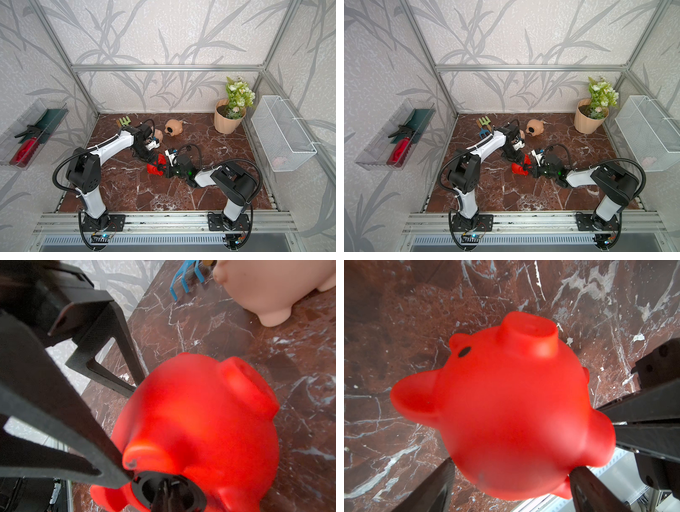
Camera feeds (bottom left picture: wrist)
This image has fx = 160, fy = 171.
**Question:** Determine how far the end effector tips are from the half-hidden black plug seen at (192, 501). Use a full sentence.
**Answer:** Right now, the half-hidden black plug seen at (192, 501) is 1.7 cm from the gripper tips.

